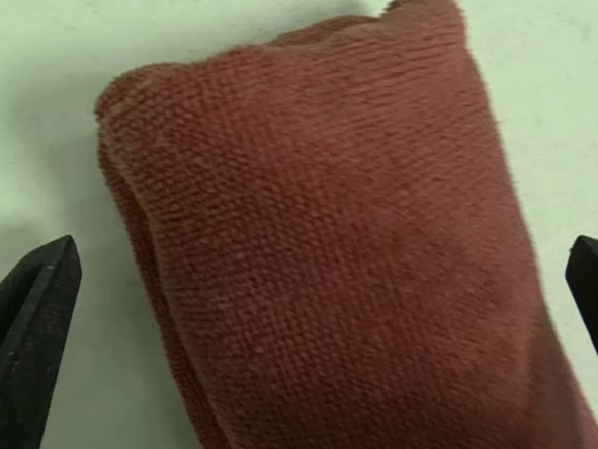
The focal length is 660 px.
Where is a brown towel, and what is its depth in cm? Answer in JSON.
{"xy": [305, 155], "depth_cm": 8.5}
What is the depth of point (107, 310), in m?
0.144
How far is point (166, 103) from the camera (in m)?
0.086
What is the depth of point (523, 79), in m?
0.162
